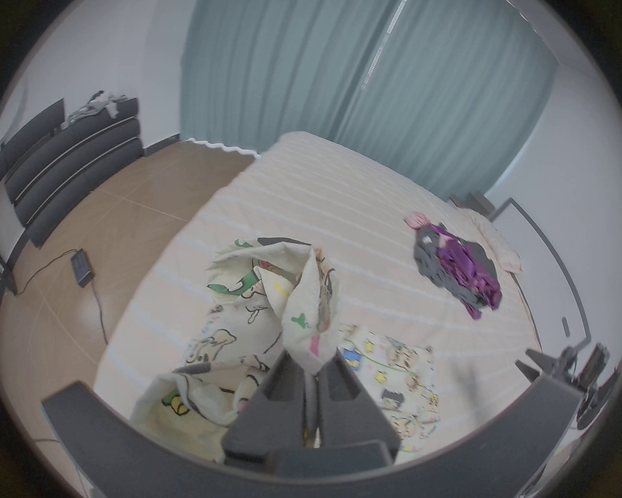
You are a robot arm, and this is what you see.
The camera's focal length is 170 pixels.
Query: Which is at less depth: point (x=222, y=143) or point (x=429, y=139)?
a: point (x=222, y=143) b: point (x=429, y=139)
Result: b: point (x=429, y=139)
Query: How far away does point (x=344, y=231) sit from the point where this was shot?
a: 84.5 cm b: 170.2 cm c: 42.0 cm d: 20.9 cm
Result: c: 42.0 cm
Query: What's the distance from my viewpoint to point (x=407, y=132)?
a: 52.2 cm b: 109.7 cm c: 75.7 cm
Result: b: 109.7 cm
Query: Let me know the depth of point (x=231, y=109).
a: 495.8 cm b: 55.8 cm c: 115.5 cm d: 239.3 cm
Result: c: 115.5 cm
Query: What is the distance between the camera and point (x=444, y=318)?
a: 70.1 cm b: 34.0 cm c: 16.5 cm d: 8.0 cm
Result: b: 34.0 cm
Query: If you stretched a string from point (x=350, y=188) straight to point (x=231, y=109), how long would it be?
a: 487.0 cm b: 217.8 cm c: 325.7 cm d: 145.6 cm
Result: d: 145.6 cm
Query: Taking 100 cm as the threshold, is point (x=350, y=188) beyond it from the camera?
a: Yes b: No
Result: b: No
